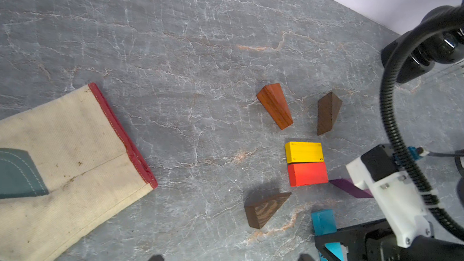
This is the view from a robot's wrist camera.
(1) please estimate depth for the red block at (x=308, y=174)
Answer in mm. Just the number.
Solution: 286
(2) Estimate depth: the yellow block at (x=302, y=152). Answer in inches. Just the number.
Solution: 11.5
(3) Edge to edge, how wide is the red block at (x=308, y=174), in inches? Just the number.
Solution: 1.2
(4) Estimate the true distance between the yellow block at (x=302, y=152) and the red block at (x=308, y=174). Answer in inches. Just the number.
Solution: 1.2
